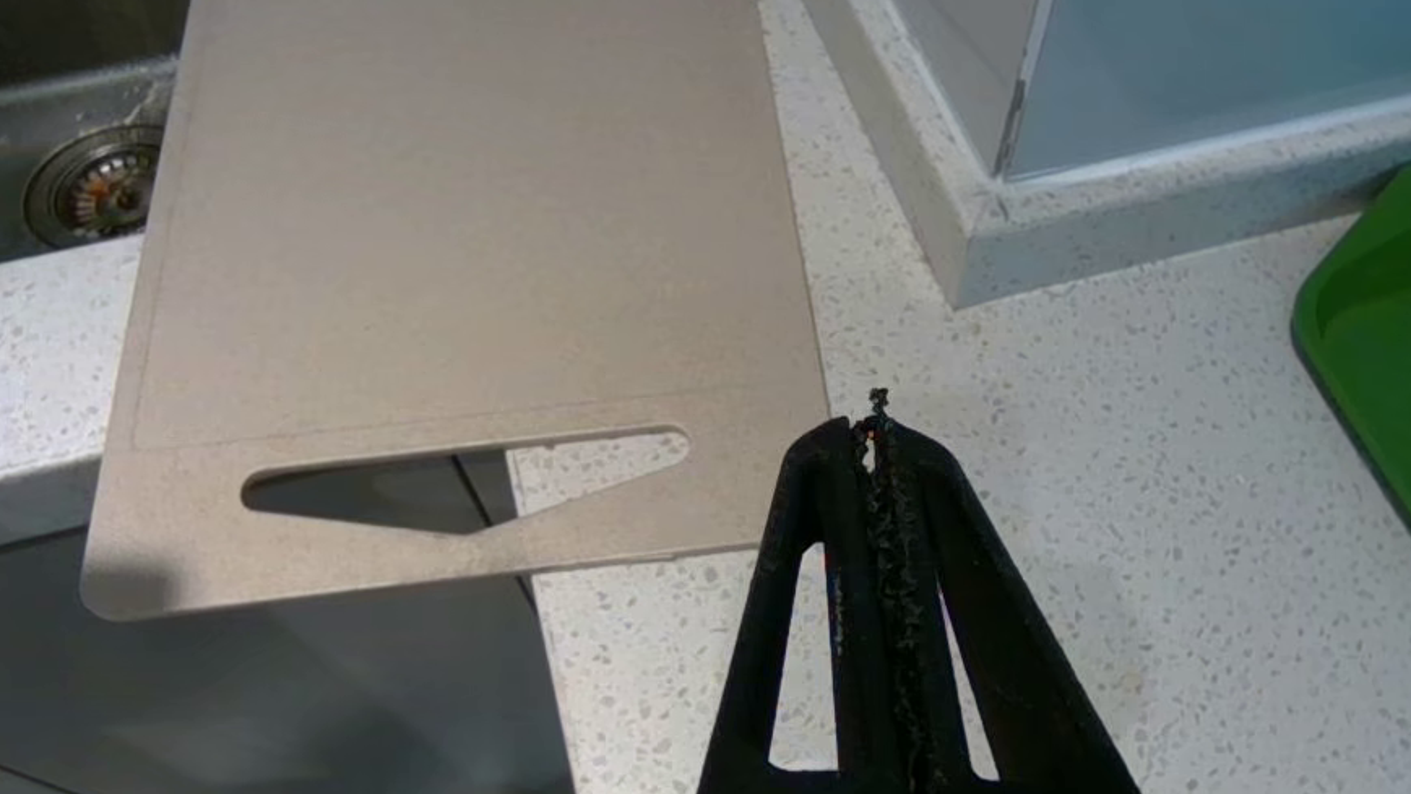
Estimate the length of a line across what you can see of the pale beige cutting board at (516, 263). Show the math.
True span ≈ 24.7 cm
Opposite edges: (142, 263), (804, 263)
Span in the image = 804 − 142 = 662 px
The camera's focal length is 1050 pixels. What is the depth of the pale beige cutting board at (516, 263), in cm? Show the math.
Depth = focal length × true span / span in the image = 1050 × 24.7 / 662 = 39.2 cm
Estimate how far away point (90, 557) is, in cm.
33.5
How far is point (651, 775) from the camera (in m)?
0.30
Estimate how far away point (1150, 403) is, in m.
0.36
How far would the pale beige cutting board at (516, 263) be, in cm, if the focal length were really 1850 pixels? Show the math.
Depth = focal length × true span / span in the image = 1850 × 24.7 / 662 = 69.0 cm
